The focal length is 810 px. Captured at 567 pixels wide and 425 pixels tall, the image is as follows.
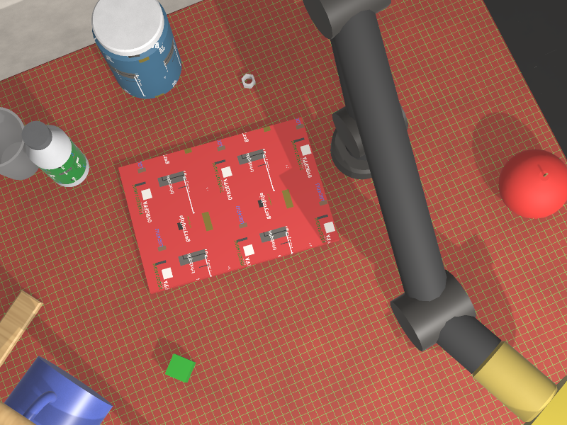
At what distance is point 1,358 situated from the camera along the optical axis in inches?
38.01

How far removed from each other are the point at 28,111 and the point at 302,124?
354 mm

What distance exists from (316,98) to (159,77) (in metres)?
0.204

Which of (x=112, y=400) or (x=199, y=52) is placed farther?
(x=199, y=52)

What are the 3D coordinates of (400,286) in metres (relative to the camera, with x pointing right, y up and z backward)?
(0.144, -0.091, -0.993)

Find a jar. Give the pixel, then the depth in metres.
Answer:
(137, 45), 0.902 metres

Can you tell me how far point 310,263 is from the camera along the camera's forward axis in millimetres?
1000

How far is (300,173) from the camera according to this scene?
101.3 cm

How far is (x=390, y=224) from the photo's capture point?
0.791m

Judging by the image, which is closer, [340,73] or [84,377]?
[340,73]

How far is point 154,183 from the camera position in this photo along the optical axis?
1.011m

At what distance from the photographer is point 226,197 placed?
1007 mm

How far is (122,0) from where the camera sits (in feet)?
2.997

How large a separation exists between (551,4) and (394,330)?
3.878ft

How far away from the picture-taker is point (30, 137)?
886 millimetres

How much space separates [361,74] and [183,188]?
1.115 ft

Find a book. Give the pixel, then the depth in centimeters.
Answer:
(227, 205), 100.5 centimeters

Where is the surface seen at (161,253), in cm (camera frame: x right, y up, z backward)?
(-15.0, -5.1, -99.2)

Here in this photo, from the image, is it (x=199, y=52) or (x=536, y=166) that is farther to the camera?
(x=199, y=52)
